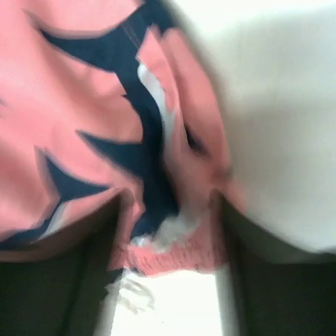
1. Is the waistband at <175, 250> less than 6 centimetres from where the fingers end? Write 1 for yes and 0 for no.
1
